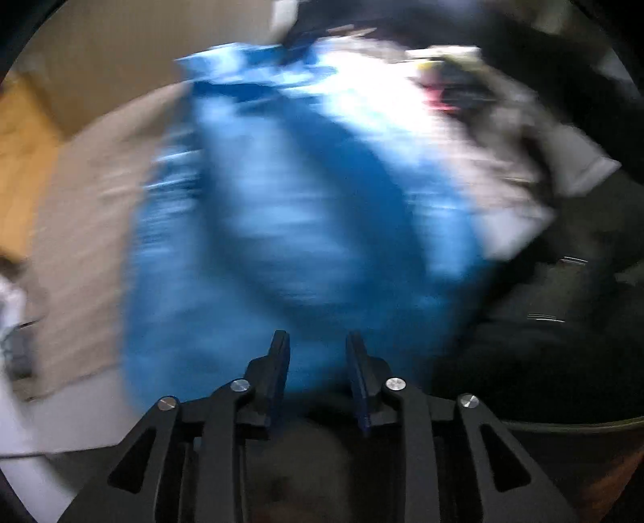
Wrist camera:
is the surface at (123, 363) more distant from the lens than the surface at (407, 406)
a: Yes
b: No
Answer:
a
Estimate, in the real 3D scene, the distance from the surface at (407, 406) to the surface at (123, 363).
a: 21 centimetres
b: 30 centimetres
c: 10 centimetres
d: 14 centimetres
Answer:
b
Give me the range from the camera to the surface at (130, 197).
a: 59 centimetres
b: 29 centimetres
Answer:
b
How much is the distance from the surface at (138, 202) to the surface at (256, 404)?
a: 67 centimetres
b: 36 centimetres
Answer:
b
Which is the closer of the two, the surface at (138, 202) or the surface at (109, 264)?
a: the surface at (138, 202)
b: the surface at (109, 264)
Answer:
b
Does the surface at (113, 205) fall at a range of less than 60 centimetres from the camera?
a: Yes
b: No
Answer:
a
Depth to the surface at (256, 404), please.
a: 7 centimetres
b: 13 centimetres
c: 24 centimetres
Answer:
a
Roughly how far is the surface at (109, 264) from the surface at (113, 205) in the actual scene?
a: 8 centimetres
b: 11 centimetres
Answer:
b
